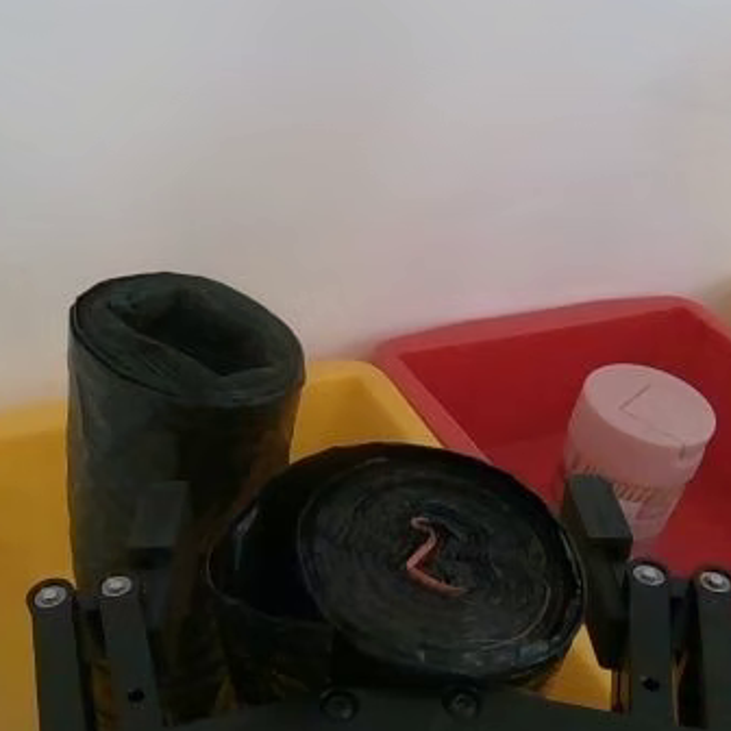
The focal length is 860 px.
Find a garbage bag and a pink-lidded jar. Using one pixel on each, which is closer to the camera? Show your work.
Garbage bag: pixel (386, 562), depth ≈ 14.6 cm
Pink-lidded jar: pixel (642, 425), depth ≈ 32.8 cm
Depths: 14.6 < 32.8
Answer: garbage bag
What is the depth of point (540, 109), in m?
0.332
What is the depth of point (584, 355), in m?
0.423
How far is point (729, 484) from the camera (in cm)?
42.8
